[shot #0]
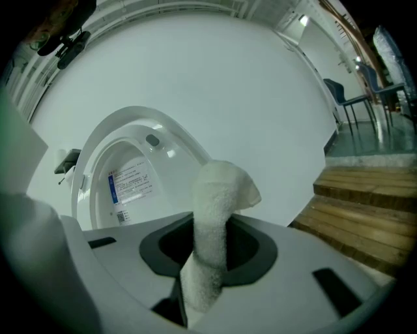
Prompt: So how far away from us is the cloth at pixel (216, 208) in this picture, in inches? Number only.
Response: 3.3

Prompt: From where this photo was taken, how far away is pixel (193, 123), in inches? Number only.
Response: 15.6

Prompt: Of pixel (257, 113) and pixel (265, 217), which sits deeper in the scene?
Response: pixel (257, 113)

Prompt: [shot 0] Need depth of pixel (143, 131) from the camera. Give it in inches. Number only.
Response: 8.0

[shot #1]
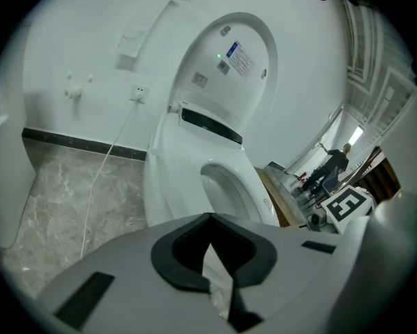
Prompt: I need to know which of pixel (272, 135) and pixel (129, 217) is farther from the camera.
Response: pixel (272, 135)

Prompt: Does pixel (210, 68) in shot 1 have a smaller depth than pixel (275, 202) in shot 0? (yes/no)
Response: Yes

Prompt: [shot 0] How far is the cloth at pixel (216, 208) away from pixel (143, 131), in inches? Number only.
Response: 9.2

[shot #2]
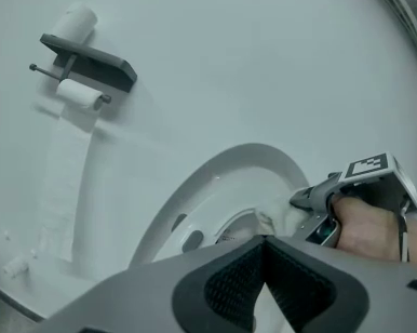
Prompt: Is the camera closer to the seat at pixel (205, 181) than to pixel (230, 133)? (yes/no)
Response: Yes

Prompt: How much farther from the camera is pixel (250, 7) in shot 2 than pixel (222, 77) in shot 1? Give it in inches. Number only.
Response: 3.3

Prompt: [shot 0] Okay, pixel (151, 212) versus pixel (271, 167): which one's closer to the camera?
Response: pixel (151, 212)

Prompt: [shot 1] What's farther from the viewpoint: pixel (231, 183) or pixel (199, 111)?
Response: pixel (231, 183)

